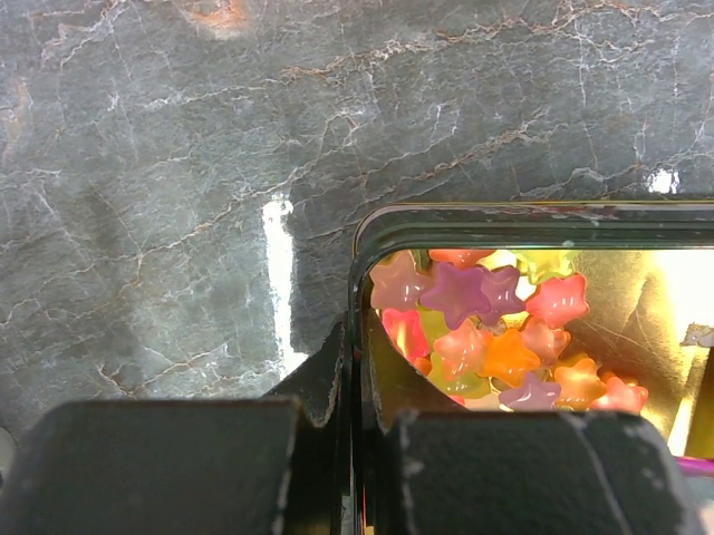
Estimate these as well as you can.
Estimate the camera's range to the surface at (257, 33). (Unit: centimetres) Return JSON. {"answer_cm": 14.0}
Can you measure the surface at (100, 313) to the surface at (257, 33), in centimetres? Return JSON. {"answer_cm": 11.3}
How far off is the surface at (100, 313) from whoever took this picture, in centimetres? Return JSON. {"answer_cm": 16.0}
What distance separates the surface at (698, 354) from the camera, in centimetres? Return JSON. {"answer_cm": 16.6}
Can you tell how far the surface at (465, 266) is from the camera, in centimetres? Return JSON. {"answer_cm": 14.9}
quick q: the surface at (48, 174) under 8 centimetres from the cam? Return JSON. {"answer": false}
